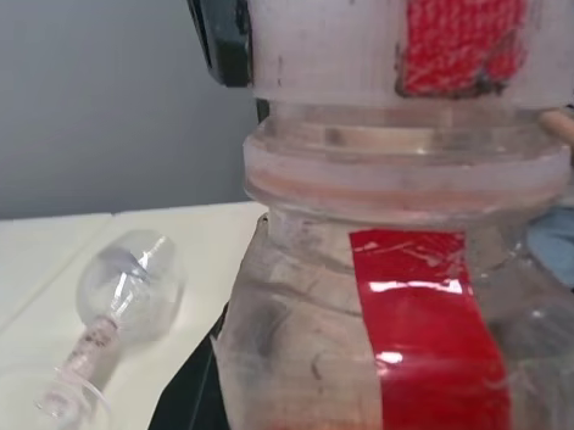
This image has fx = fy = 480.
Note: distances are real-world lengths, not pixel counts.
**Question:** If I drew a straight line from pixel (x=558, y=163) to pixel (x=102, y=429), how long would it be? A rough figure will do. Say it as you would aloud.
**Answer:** Twenty-nine centimetres.

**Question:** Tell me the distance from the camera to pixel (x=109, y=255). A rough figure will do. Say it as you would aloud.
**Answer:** Thirty-five centimetres.

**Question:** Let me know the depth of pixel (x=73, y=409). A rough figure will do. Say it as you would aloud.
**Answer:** Twenty-nine centimetres.

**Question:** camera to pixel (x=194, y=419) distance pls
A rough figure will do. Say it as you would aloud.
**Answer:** Six centimetres.

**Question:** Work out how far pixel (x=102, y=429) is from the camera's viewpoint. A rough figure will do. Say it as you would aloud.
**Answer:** Twenty-eight centimetres.

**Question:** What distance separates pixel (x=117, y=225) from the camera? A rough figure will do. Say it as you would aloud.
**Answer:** Fifty-six centimetres.

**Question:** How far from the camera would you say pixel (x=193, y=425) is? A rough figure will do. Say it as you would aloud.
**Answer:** Six centimetres.

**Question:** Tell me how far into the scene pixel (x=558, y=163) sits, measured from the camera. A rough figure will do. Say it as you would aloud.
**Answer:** Seven centimetres.

